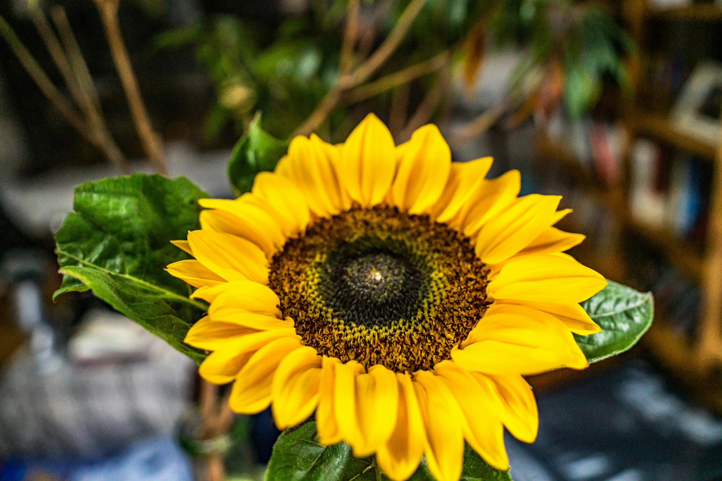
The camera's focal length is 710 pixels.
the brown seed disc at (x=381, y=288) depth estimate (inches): 10
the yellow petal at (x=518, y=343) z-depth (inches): 8
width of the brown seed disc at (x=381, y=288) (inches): 3
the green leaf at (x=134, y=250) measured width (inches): 3
